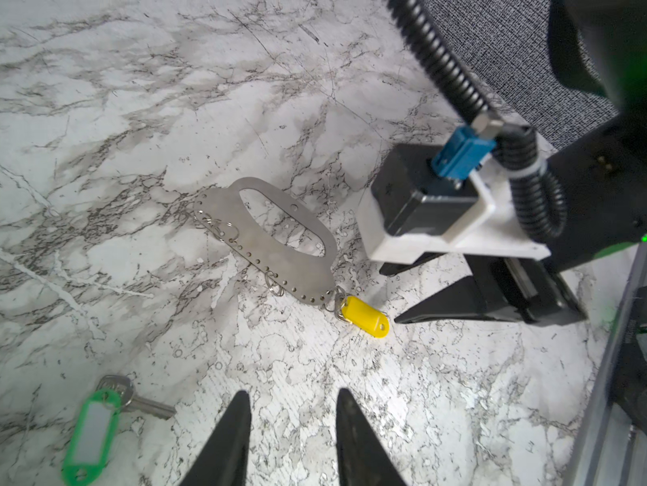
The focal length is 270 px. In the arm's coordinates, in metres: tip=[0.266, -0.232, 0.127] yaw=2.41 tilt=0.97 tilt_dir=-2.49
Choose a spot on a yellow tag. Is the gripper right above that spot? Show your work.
Yellow tag: pixel (359, 312)
Where the gripper would land: (245, 404)
Gap right in the picture ≈ 0.093 m
Gap up in the picture ≈ 0.066 m
Picture right, in the arm's axes = (cos(yaw), sin(yaw)) = (cos(2.41), sin(2.41)) = (-0.744, 0.668)
Picture up, in the arm's axes = (-sin(yaw), cos(yaw)) = (-0.668, -0.744)
Move = gap right * picture right + gap up * picture up = 0.093 * (-0.744, 0.668) + 0.066 * (-0.668, -0.744) = (-0.113, 0.013) m
Goal = tip + move = (0.266, -0.232) + (-0.113, 0.013) = (0.153, -0.219) m
Distance to move = sqrt((-0.113)^2 + 0.013^2) = 0.114 m
Lined up (within 0.02 m)? 0.114 >= 0.02, so no
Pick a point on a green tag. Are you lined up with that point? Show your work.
Green tag: pixel (98, 419)
Where the gripper would land: (245, 404)
Gap right in the picture ≈ -0.094 m
Gap up in the picture ≈ -0.006 m
Picture right, in the arm's axes = (cos(yaw), sin(yaw)) = (cos(2.41), sin(2.41)) = (-0.744, 0.668)
Picture up, in the arm's axes = (-sin(yaw), cos(yaw)) = (-0.668, -0.744)
Move = gap right * picture right + gap up * picture up = -0.094 * (-0.744, 0.668) + (-0.006) * (-0.668, -0.744) = (0.074, -0.058) m
Goal = tip + move = (0.266, -0.232) + (0.074, -0.058) = (0.340, -0.290) m
Distance to move = sqrt(0.074^2 + (-0.058)^2) = 0.094 m
Lined up (within 0.02 m)? 0.094 >= 0.02, so no
